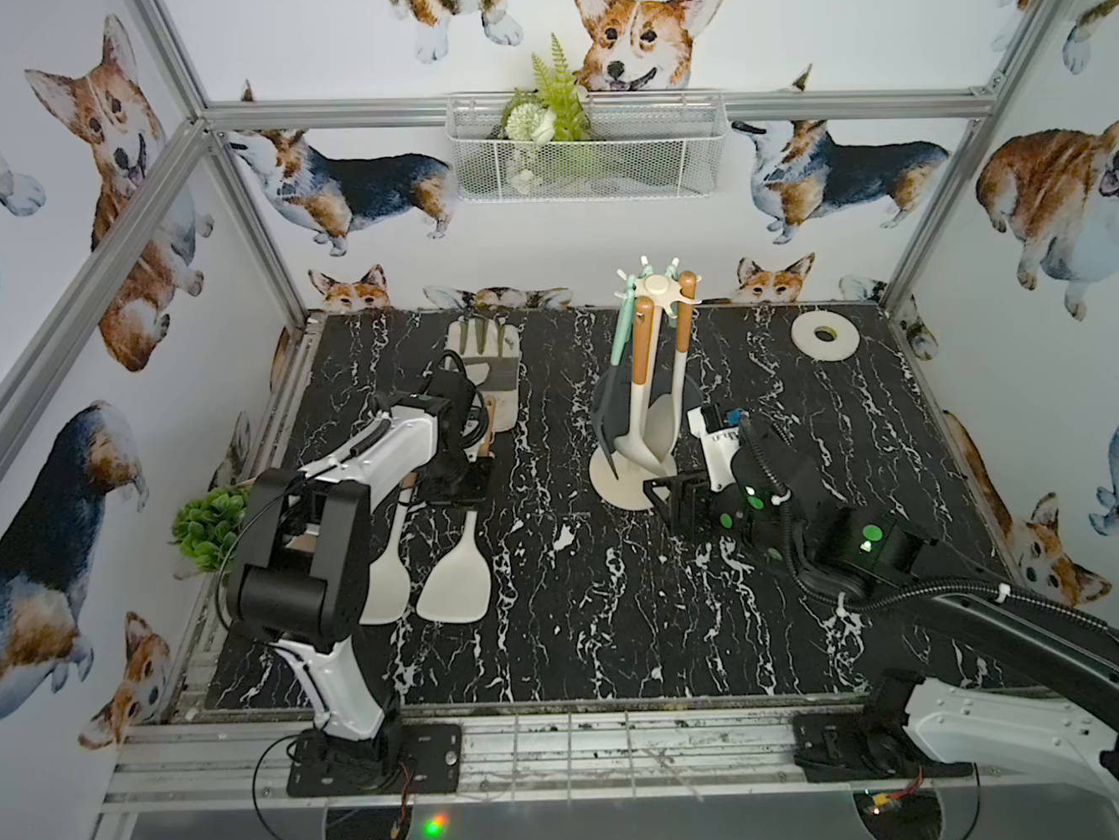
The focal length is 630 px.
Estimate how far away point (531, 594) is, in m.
0.883
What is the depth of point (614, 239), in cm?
114.0
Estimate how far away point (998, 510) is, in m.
0.991
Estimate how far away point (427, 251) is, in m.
1.151
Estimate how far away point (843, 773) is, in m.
0.733
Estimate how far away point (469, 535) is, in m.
0.897
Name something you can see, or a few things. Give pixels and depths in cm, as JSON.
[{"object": "fern and white flower", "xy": [554, 111], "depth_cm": 83.1}, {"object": "white tape roll", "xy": [845, 344], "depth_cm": 118.2}]
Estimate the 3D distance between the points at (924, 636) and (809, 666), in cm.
16.8
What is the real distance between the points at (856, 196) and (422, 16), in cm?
76.7
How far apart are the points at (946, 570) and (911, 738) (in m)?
0.253
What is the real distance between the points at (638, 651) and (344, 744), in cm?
37.5
